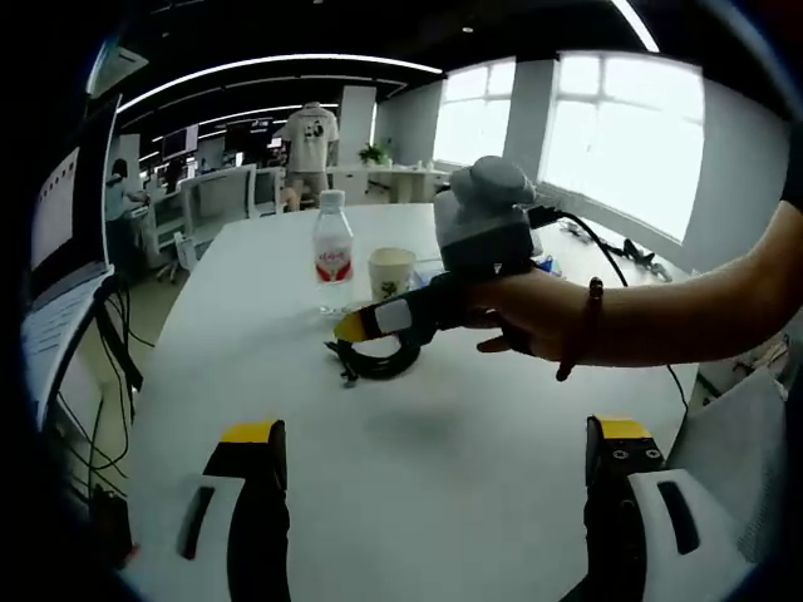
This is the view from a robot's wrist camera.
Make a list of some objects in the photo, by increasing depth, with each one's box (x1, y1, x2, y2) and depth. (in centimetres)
1. coiled black cable: [325, 337, 420, 385], 28.0 cm
2. clear plastic water bottle: [314, 189, 354, 314], 29.8 cm
3. paper cup: [369, 247, 417, 302], 34.7 cm
4. computer monitor: [225, 122, 251, 152], 195.7 cm
5. green potted plant: [359, 143, 388, 164], 312.3 cm

